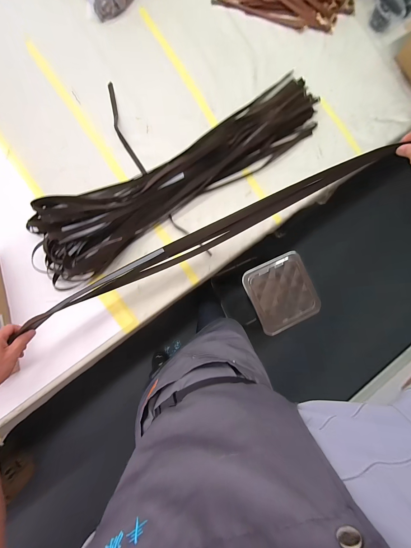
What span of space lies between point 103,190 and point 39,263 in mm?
269

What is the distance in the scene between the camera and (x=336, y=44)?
0.823 metres

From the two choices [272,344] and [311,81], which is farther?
[272,344]

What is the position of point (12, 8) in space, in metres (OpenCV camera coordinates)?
(-0.558, -0.763, 0.658)

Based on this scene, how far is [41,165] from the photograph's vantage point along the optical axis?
0.641 m

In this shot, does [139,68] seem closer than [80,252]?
No

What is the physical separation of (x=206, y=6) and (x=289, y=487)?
120.7 cm

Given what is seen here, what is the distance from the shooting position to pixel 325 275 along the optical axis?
147.9 centimetres

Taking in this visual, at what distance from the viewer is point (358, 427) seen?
0.231m

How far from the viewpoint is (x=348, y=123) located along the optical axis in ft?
2.783

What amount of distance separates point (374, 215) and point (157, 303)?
4.019 feet

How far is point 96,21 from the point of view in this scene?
27.23 inches

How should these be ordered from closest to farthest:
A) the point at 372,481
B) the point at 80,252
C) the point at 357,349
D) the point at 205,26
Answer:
the point at 372,481 → the point at 80,252 → the point at 205,26 → the point at 357,349

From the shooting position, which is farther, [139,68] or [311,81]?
[311,81]

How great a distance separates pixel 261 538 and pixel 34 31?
116.2cm

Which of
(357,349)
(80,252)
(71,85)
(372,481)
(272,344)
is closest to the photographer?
(372,481)

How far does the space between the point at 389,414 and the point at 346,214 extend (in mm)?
1337

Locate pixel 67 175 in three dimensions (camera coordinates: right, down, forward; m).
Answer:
(-0.397, -0.281, 0.646)

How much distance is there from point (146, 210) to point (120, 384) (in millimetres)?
1145

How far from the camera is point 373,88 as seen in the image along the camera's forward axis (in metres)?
0.863

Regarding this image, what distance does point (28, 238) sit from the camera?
2.096 feet

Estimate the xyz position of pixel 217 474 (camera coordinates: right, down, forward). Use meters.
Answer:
(0.011, 0.188, 0.207)

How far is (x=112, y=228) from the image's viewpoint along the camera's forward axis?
0.639m
